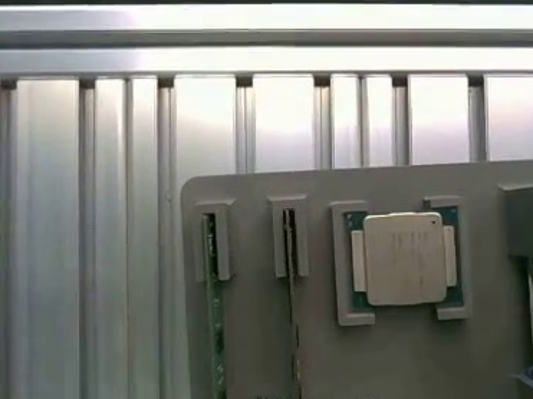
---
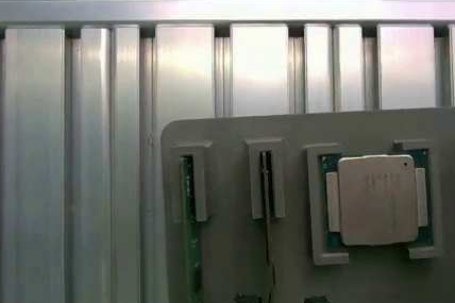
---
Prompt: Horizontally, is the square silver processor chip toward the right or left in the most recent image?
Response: Right

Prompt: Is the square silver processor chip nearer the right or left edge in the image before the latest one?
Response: Right

